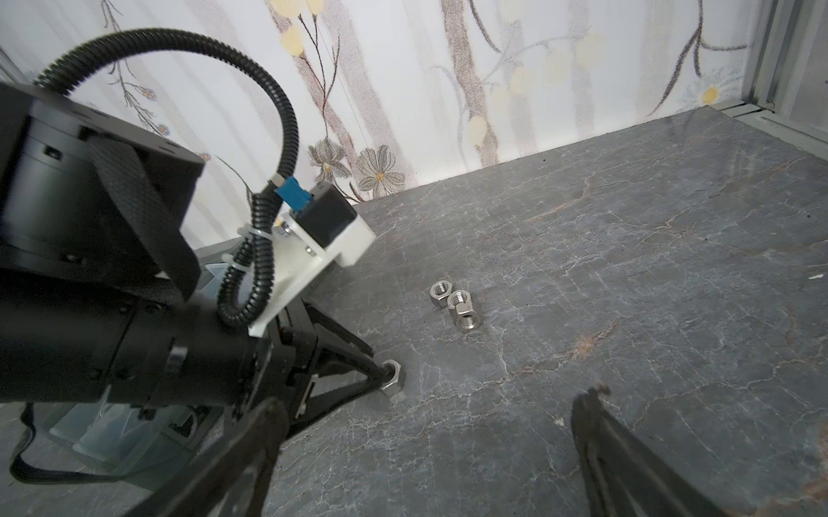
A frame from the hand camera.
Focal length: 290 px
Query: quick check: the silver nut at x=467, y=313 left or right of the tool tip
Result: right
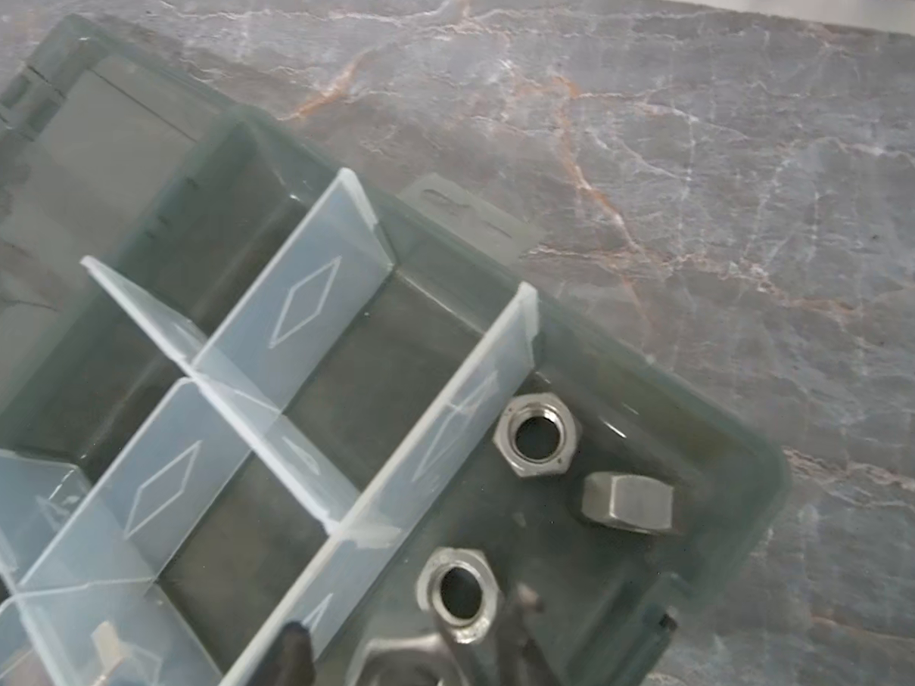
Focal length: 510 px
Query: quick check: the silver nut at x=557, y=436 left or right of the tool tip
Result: right
